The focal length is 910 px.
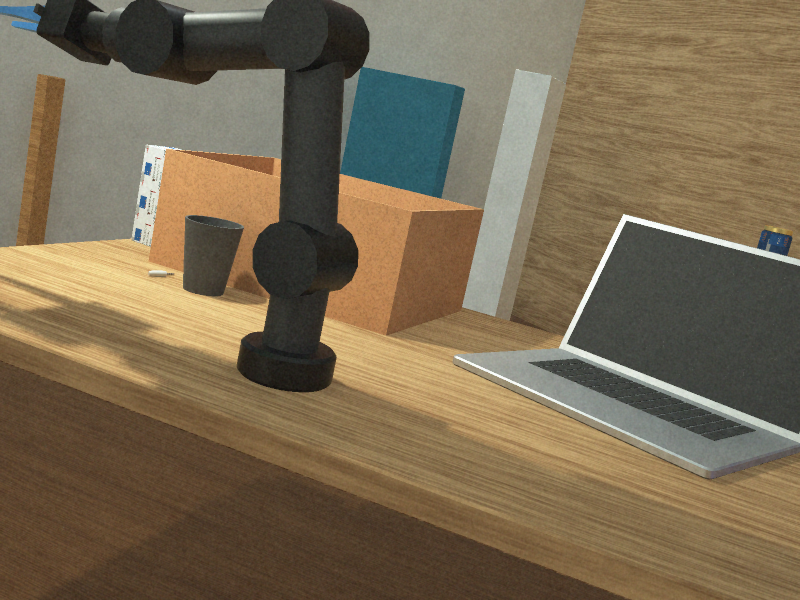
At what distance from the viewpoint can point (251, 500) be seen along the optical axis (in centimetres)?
223.7

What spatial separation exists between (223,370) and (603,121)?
423.3cm

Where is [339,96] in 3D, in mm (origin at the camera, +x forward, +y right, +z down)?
(889, -59, -200)

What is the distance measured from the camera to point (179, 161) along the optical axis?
1317 millimetres

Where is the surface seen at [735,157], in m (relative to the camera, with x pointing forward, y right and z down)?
(4.126, 1.528, -0.649)

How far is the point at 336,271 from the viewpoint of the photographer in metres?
0.906

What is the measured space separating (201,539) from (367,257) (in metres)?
1.057

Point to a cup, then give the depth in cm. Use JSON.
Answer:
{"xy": [209, 253], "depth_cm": 120.1}

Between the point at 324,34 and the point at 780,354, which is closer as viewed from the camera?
the point at 324,34

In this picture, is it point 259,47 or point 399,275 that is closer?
point 259,47

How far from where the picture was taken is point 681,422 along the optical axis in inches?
41.21

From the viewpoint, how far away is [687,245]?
4.097ft

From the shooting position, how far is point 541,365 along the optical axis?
117.6cm

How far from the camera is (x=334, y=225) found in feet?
2.974

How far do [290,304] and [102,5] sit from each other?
3.273m

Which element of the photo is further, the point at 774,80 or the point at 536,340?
the point at 774,80

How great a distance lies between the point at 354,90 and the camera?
4.427m

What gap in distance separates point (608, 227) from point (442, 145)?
1144mm
